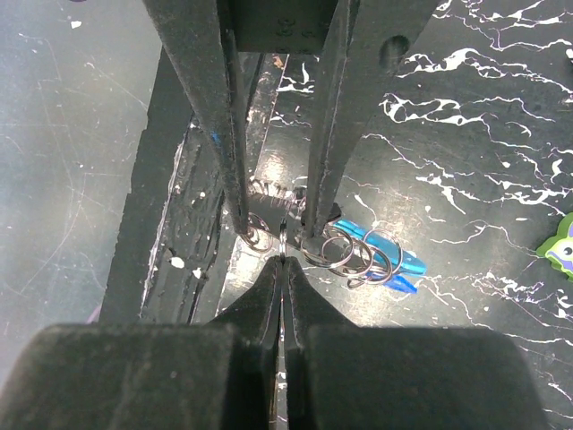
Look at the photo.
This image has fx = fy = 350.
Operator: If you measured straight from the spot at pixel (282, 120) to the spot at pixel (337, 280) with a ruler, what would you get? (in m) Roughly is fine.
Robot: Approx. 0.19 m
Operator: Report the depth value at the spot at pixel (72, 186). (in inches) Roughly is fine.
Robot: Approx. 18 in
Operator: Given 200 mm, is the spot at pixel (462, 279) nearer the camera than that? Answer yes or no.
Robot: No
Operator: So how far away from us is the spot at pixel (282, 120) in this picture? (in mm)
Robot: Approx. 401 mm
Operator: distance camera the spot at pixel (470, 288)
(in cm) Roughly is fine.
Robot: Approx. 38 cm
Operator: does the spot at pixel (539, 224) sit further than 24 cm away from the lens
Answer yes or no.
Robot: Yes
